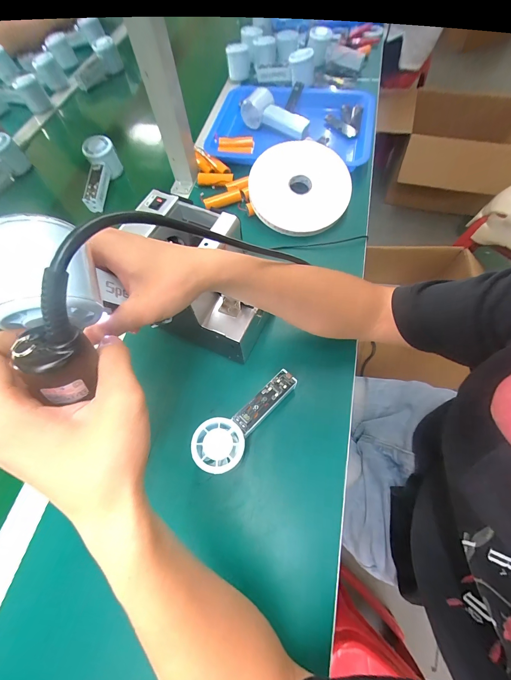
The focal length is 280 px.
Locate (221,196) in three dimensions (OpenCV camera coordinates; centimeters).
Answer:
(-6.4, -26.7, 52.6)

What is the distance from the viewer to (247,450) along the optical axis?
1.184ft

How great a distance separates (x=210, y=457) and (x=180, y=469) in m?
0.061

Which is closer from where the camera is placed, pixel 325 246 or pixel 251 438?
pixel 251 438

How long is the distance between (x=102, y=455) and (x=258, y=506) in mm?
239

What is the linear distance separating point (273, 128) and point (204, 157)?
17.7 centimetres

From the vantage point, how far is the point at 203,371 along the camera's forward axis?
1.293 ft

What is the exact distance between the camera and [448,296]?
0.976ft

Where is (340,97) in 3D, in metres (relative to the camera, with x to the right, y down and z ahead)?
(0.191, -0.545, 0.634)

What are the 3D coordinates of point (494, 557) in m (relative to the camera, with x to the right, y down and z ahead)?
(0.185, 0.169, 0.219)

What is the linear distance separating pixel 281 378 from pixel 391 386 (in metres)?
0.340

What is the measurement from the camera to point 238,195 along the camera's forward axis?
534mm

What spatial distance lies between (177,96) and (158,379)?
0.457 metres

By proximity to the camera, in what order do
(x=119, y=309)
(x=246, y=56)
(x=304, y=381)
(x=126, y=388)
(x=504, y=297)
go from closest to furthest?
(x=126, y=388) < (x=119, y=309) < (x=504, y=297) < (x=304, y=381) < (x=246, y=56)

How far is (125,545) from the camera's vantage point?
0.541 ft

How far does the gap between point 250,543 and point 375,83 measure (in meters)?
1.065

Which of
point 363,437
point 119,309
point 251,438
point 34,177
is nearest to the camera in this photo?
point 119,309

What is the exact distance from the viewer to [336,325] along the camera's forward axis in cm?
34.2

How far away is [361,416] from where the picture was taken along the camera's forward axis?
1.951 feet

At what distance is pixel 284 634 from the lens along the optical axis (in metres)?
0.276

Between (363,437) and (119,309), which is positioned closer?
(119,309)

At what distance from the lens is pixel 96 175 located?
0.564 metres
